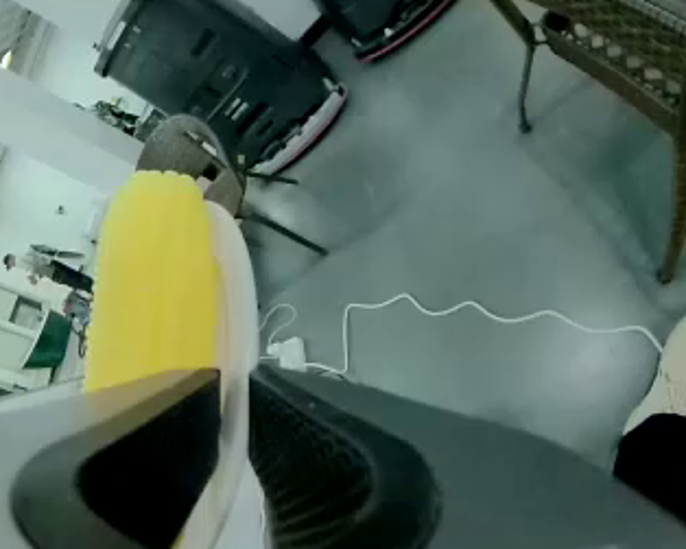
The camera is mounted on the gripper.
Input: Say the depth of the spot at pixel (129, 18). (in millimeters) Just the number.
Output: 793
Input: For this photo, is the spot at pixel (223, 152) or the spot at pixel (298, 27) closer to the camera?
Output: spot at pixel (223, 152)
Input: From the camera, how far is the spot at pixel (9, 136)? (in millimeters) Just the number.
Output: 850
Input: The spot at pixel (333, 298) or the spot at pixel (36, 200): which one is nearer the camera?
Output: spot at pixel (333, 298)
